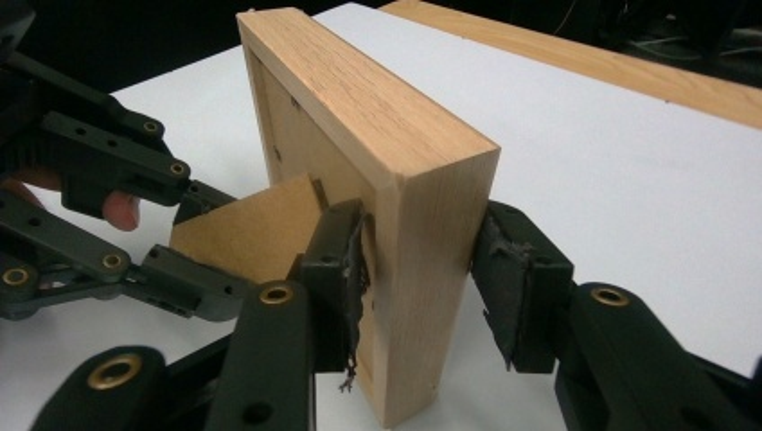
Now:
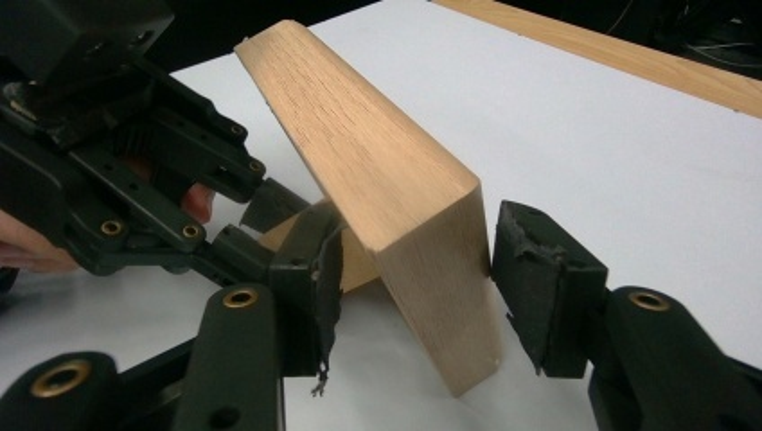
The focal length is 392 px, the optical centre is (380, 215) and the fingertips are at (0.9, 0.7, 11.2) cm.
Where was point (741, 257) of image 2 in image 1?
[684, 246]
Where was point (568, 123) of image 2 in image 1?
[513, 122]
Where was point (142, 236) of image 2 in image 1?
[57, 273]
